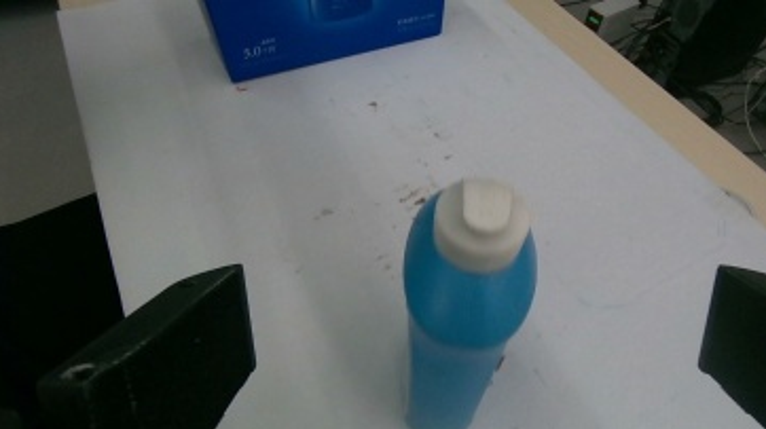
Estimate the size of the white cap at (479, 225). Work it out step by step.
True size: about 3.1 cm
Endpoints: (434, 225), (530, 225)
Apparent size = 530 - 434 = 96 px
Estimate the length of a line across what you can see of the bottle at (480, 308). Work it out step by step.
True size: about 4.4 cm
Endpoints: (409, 308), (527, 308)
Apparent size = 527 - 409 = 118 px
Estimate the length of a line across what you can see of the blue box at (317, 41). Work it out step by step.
True size: about 20.6 cm
Endpoints: (216, 41), (409, 41)
Apparent size = 409 - 216 = 193 px
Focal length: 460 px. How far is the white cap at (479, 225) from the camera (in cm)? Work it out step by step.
Depth = focal length * true size / apparent size = 460 * 3.1 / 96 = 14.9 cm
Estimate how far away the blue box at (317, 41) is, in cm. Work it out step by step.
Depth = focal length * true size / apparent size = 460 * 20.6 / 193 = 49.1 cm
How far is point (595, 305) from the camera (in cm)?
35.5
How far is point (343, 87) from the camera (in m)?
0.480
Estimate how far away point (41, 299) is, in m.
0.432
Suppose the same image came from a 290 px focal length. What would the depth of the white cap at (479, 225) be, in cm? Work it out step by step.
Depth = focal length * true size / apparent size = 290 * 3.1 / 96 = 9.4 cm
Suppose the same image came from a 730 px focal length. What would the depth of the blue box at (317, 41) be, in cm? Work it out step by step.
Depth = focal length * true size / apparent size = 730 * 20.6 / 193 = 77.9 cm
